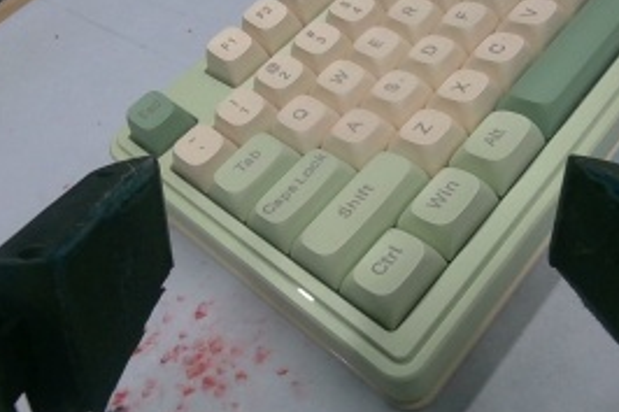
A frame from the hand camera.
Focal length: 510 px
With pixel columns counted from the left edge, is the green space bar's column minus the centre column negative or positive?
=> positive
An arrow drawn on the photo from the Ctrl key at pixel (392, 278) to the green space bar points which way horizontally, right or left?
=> right
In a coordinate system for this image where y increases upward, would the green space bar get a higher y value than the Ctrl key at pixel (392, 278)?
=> yes
